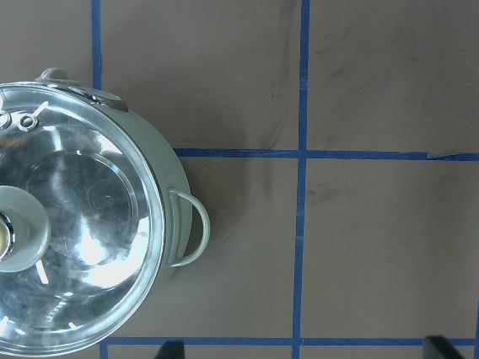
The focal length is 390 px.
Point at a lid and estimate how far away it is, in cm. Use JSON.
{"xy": [84, 219], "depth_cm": 40.6}
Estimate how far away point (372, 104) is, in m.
0.466
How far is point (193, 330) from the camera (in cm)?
49.5
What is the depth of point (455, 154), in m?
0.475
